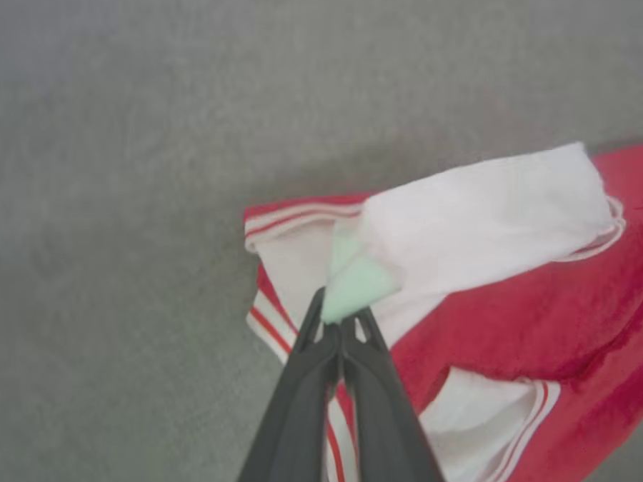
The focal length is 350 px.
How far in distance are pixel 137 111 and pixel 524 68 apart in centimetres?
25.1

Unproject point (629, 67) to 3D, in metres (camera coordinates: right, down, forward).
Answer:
(0.241, -0.137, 0.249)

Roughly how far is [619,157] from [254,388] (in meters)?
0.27

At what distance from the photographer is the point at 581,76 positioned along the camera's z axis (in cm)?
23.9

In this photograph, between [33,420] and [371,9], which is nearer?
[33,420]

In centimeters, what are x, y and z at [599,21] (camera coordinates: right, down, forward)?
(22.1, -17.5, 25.3)

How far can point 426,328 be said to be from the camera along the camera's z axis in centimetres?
18.7

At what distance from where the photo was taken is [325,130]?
0.21m

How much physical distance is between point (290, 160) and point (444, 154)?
3.72 inches

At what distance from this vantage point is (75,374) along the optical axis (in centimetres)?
17.4

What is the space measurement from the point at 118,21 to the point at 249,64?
8.0cm

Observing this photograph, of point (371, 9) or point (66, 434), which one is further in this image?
point (371, 9)

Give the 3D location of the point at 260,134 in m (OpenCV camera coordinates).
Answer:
(-0.035, -0.061, 0.201)

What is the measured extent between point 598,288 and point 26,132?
0.34 m

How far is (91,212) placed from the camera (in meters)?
0.19

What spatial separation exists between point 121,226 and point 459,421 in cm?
20.6

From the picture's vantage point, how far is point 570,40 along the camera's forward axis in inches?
9.59

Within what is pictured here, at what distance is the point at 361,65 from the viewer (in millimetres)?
216

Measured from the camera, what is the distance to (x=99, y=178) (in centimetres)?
18.9

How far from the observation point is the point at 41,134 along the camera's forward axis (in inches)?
7.48
